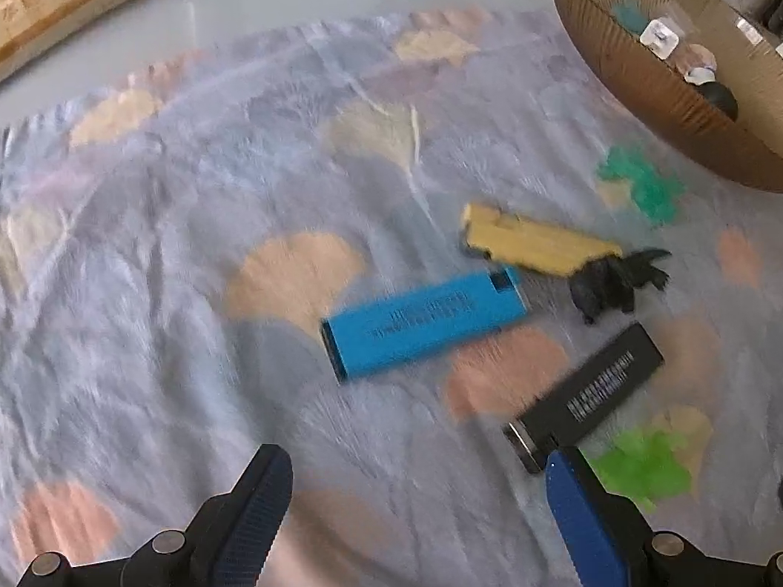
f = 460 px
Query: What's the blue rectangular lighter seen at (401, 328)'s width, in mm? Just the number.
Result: 24
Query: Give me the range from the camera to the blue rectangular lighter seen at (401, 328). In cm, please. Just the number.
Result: 16.4
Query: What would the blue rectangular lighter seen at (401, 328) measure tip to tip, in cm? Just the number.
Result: 7.8
